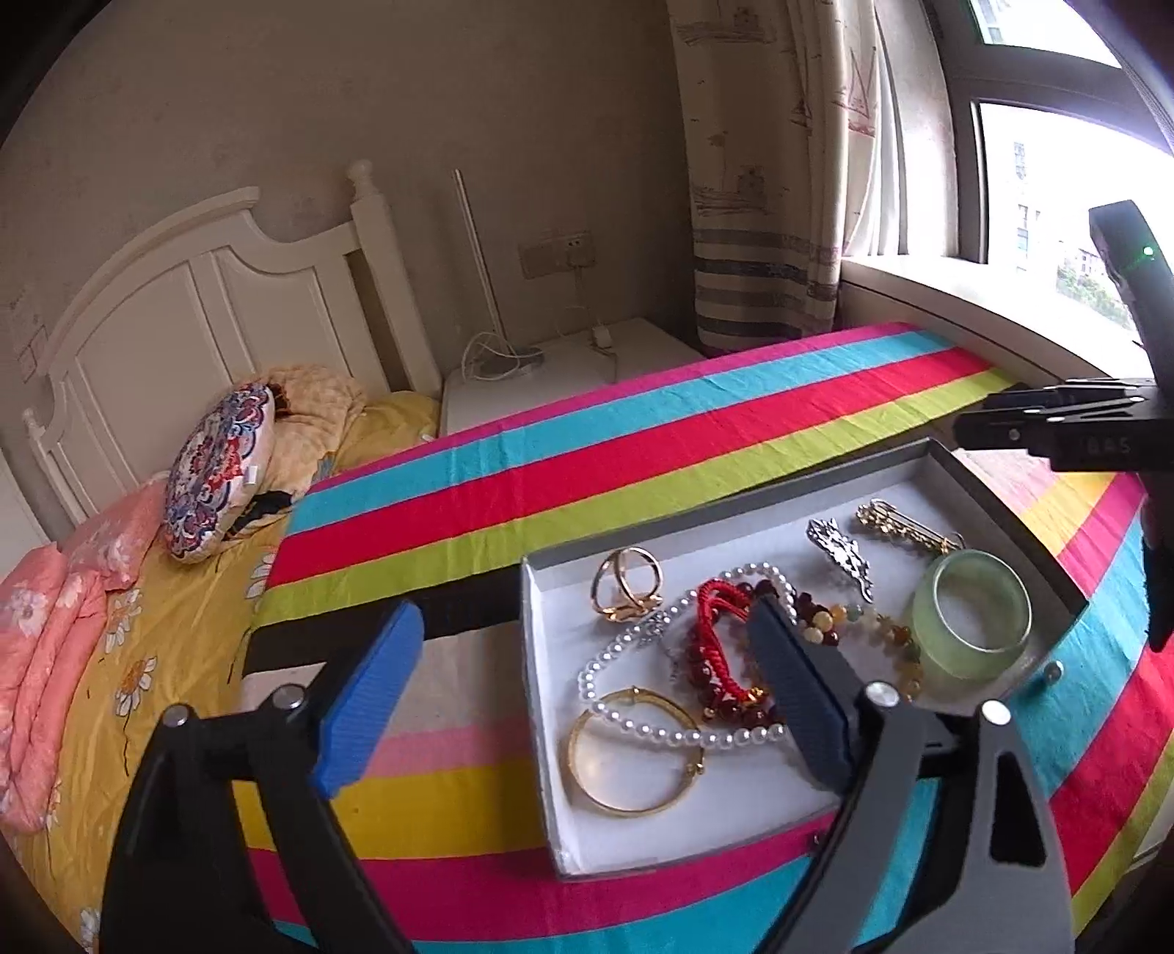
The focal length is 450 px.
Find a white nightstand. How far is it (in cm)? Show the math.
Location: (571, 366)
Endpoints: (441, 404), (673, 336)
Span in the image = √((673 − 441)² + (404 − 336)²) = 242 px
True span ≈ 51.5 cm
Distance = focal length × true span / span in the image = 450 × 51.5 / 242 = 95.8 cm
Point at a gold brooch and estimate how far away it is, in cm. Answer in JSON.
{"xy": [905, 524], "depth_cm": 22.8}
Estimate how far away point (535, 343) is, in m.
1.065
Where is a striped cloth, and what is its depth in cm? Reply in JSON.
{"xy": [661, 440], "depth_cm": 36.8}
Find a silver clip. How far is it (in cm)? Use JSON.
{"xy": [841, 555], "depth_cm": 22.0}
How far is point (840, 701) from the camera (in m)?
0.063
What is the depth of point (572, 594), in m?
0.252
